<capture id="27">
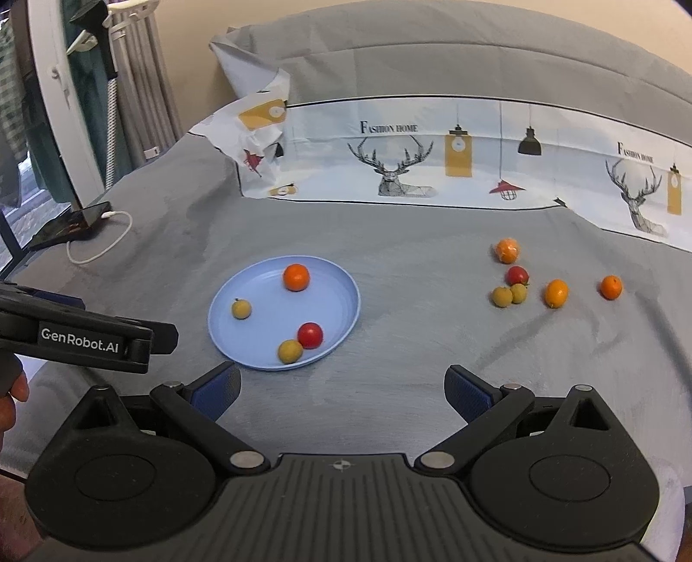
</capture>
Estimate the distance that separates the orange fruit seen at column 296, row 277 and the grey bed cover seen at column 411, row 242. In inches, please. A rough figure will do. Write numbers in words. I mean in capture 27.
Eight inches

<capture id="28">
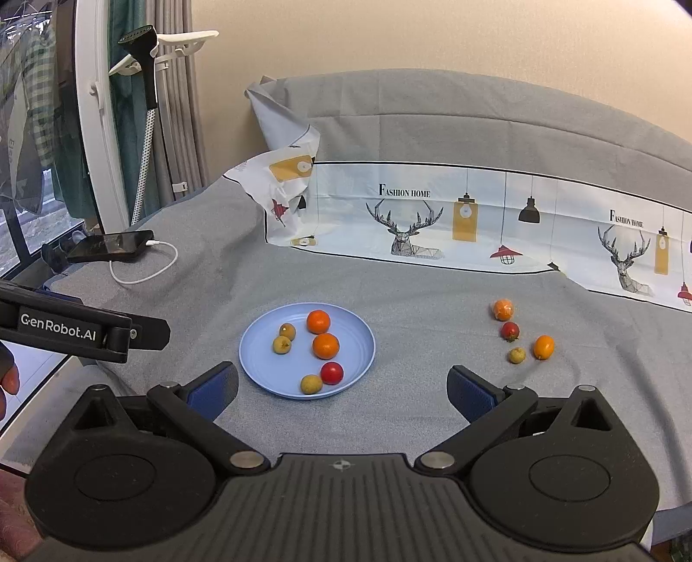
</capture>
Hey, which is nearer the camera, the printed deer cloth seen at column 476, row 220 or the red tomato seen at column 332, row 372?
The red tomato

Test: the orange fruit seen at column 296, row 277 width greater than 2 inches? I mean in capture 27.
No

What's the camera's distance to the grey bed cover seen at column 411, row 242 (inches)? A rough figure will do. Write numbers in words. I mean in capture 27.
Twenty inches

